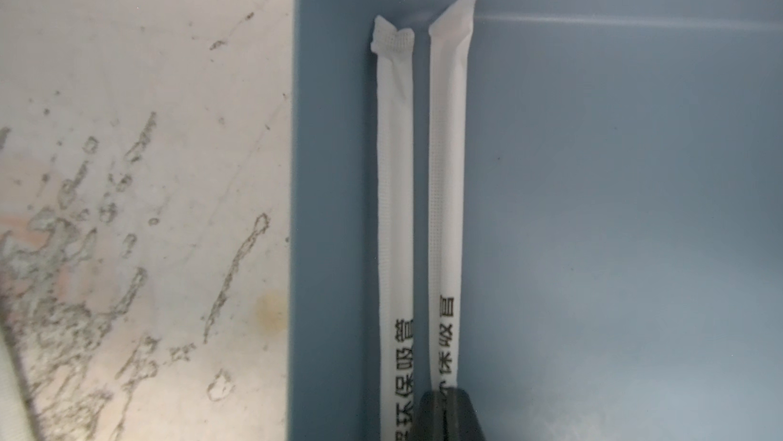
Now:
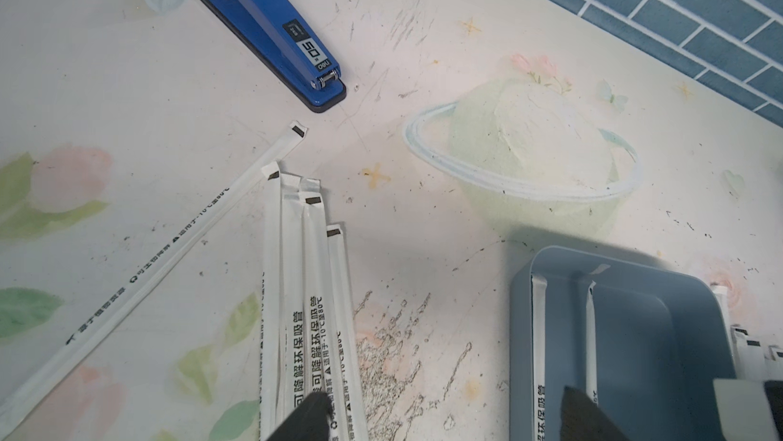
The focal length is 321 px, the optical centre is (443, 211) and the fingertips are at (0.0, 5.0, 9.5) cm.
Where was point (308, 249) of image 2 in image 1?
out of view
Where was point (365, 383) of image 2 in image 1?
[21, 325]
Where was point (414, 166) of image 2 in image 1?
out of view
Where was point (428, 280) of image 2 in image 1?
[149, 82]
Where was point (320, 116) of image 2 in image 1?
out of view
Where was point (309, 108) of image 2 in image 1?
out of view
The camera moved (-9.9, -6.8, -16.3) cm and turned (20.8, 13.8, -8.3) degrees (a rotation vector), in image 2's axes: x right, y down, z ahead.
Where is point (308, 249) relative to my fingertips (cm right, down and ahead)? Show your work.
Same point in image 1: out of view, so can't triangulate
Estimated depth ~ 22.8 cm
Right of the camera ~ -9.6 cm
Down from the camera ~ 2.5 cm
From the fingertips = (right, down, depth) - fingertips = (-9.6, 2.5, 22.8) - (0.0, 5.0, 9.5) = (-9.6, -2.5, 13.3) cm
Would the fingertips close on that exact spot? no
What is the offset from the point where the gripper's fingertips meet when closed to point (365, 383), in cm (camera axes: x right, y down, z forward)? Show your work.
Same point in image 1: (21, 325)
Lens distortion: small
Without the rotation = (21, 325) rotated by (-20.8, -13.8, 8.3) degrees = (-547, 479)
Shift in x = -547 - 365 = -912 px
Pixels from centre = -547 - 443 = -990 px
Depth = (focal length * move right - pixels from centre * move ahead) / shift = (321 * (-9.9) - (-990) * (-16.3)) / (-912) = (-3177.9 - 16137) / (-912) = -19314.9 / (-912) = 21.2 cm
Right of the camera ~ -5.1 cm
Down from the camera ~ 10.6 cm
From the fingertips = (right, down, depth) - fingertips = (-5.1, 10.6, 21.2) - (0.0, 5.0, 9.5) = (-5.1, 5.6, 11.7) cm
Would the fingertips close on that exact spot? no
